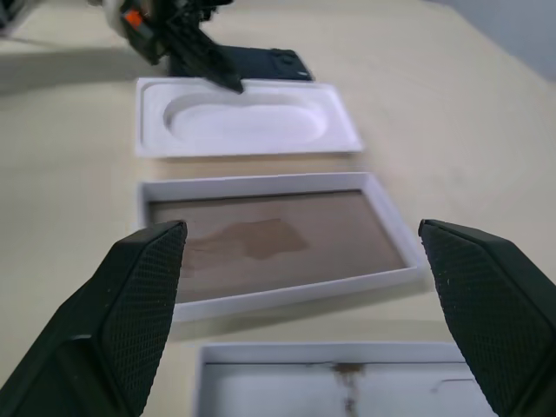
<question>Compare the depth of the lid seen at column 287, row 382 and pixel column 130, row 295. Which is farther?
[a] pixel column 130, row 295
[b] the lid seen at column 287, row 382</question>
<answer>b</answer>
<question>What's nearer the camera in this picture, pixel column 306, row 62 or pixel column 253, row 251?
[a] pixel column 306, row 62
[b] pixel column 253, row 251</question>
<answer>b</answer>
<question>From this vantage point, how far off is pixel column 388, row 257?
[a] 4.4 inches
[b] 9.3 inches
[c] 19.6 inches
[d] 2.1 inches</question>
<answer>b</answer>
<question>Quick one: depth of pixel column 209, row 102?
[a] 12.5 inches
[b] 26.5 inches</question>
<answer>a</answer>
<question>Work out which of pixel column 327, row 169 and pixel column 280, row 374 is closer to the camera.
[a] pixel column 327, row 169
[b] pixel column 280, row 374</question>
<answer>b</answer>
